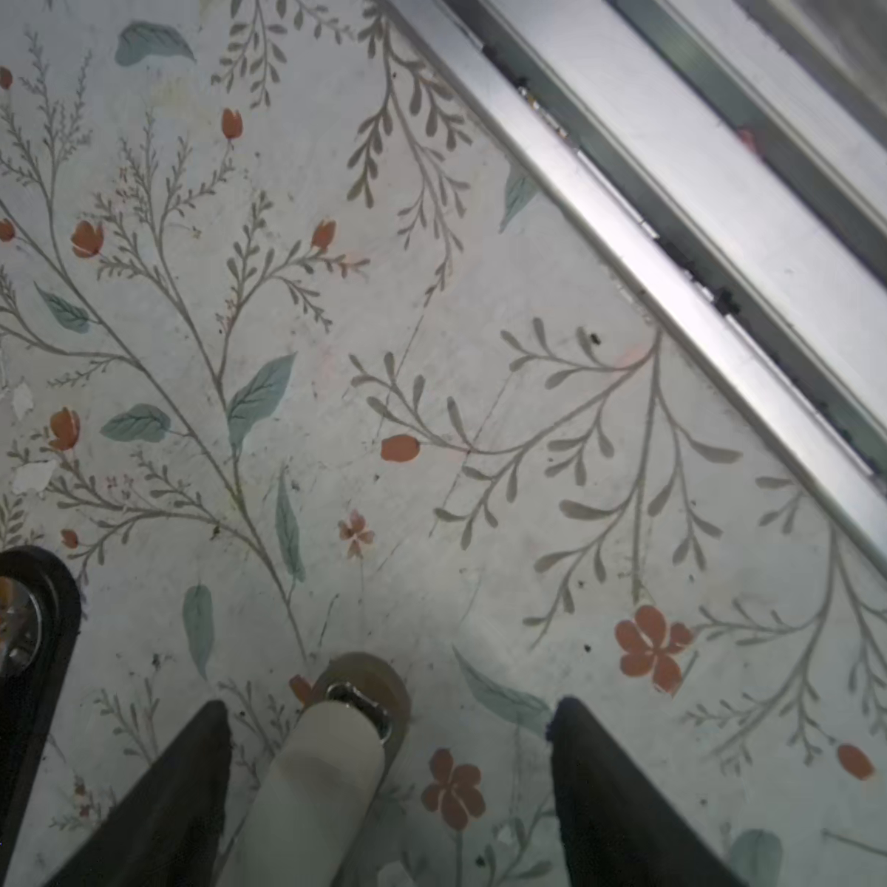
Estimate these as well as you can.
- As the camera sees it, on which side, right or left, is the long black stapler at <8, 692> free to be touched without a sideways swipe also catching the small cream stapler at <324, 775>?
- Left
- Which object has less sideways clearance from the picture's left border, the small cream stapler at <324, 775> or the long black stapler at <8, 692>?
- The long black stapler
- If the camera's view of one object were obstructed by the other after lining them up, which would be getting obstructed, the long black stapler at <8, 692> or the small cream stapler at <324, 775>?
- The long black stapler
